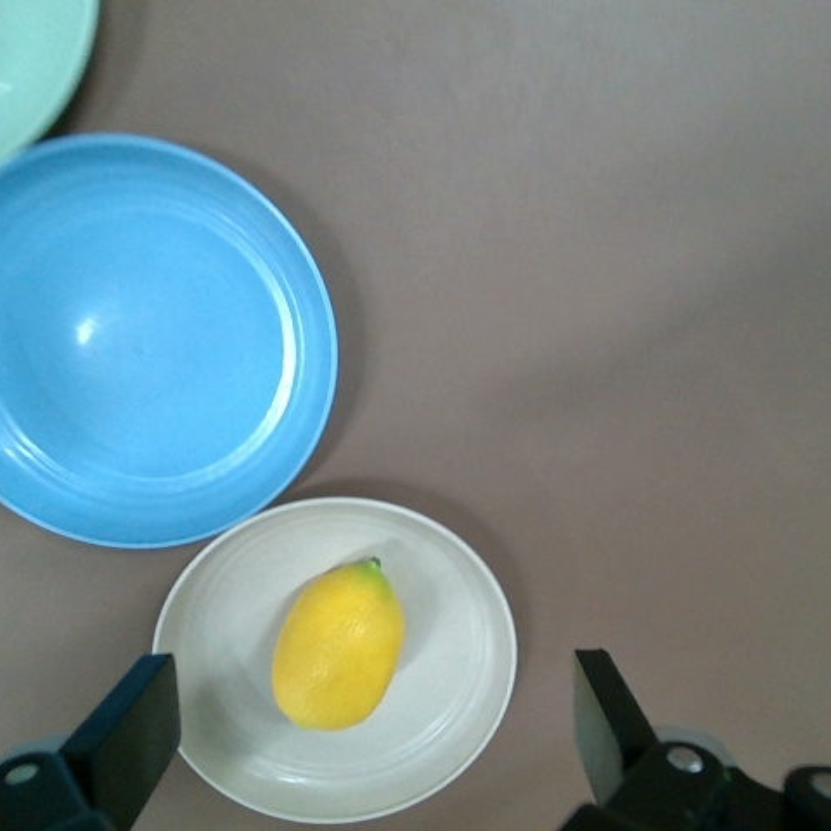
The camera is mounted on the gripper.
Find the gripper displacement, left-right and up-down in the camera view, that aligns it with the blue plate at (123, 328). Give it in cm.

Left: 13.2 centimetres and up: 8.4 centimetres

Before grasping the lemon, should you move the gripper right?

No

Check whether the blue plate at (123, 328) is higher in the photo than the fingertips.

Yes

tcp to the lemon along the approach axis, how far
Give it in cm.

~14.3 centimetres

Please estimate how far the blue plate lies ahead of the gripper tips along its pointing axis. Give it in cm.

~17.2 centimetres

